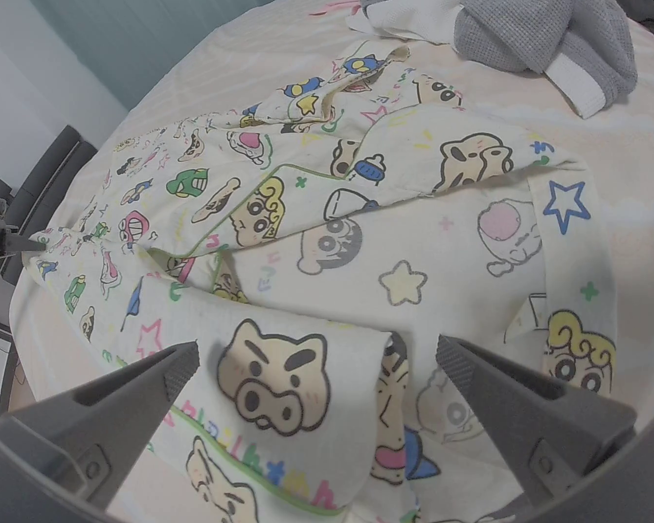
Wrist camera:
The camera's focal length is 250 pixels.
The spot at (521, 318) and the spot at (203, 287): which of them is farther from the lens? The spot at (203, 287)
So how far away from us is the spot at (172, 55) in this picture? 45.4in
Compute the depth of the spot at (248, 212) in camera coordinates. 6.2in
